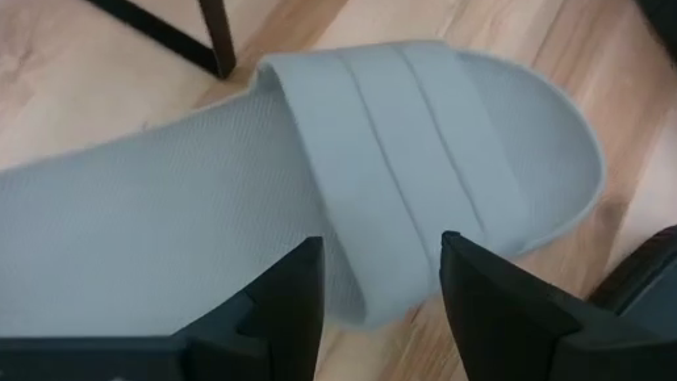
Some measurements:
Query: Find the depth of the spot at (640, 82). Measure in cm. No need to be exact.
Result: 23 cm.
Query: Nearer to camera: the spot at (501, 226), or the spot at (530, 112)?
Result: The spot at (501, 226) is nearer the lens.
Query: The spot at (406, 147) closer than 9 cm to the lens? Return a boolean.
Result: false
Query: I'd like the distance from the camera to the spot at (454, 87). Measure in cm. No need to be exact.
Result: Somewhere near 16 cm.
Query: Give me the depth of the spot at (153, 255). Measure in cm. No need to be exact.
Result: Somewhere near 15 cm.
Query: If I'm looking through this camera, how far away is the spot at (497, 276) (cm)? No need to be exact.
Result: Maybe 8 cm.
